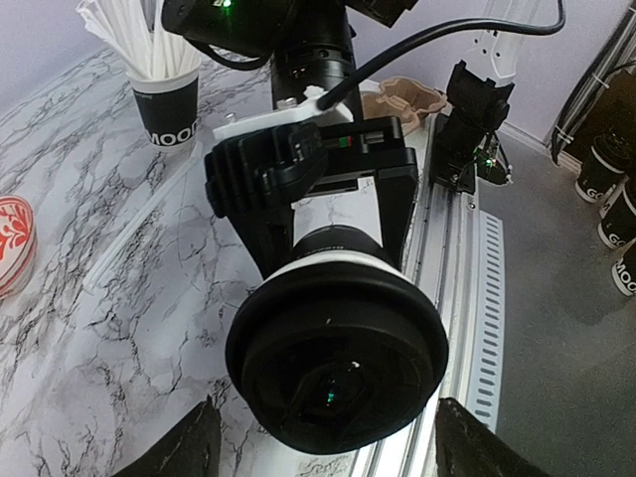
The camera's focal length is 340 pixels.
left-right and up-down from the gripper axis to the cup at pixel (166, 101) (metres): left by 0.173 / up by 0.098
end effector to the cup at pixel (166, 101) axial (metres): 0.287
